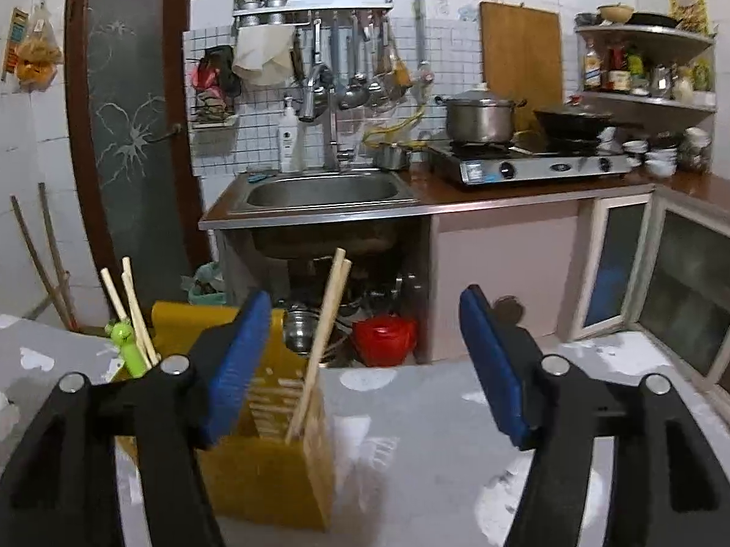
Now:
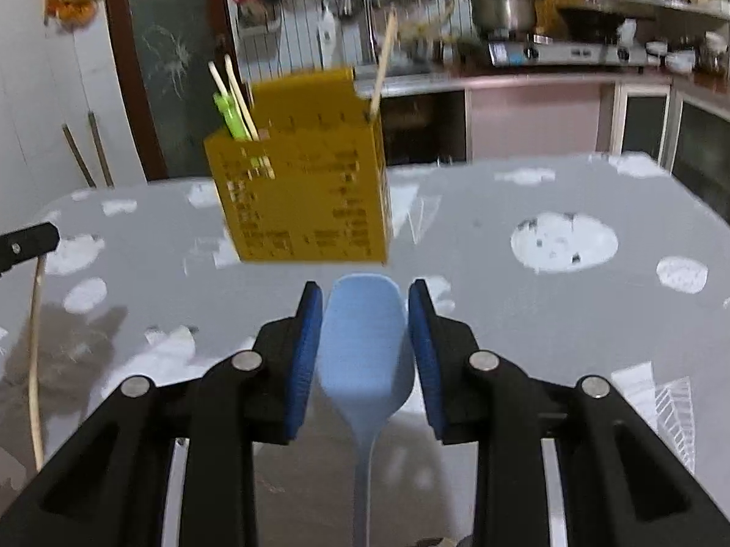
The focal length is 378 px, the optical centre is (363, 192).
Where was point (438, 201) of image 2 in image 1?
[393, 446]
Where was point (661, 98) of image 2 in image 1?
[641, 206]
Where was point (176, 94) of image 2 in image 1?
[127, 179]
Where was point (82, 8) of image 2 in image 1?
[41, 69]
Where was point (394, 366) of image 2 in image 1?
out of view
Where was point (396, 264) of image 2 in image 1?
[337, 537]
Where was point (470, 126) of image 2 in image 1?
[436, 251]
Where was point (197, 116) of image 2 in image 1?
[147, 206]
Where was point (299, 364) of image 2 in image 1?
on the gripper
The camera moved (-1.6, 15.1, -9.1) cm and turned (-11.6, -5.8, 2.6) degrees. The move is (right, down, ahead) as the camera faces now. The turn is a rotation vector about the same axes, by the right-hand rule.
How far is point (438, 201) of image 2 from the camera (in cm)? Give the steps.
Match in image 1: (393, 446)
Lens distortion: too large to triangulate
Estimated depth ≈ 41.2 cm
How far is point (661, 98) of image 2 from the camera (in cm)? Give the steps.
Match in image 1: (641, 206)
Lens distortion: too large to triangulate
Estimated depth ≈ 106.9 cm
